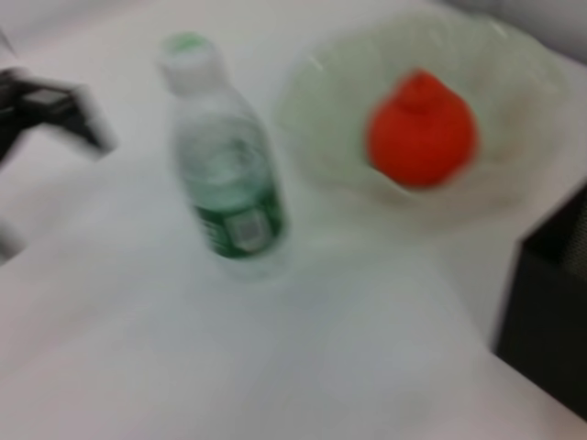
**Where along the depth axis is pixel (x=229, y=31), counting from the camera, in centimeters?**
~62.0 cm.

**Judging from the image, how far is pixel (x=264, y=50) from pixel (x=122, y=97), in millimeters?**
~153 mm.

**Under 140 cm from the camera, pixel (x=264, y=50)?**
Yes.

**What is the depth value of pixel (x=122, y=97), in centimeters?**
~56.6 cm.

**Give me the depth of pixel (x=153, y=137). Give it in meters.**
~0.515 m.

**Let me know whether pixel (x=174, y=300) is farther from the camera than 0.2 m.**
Yes.

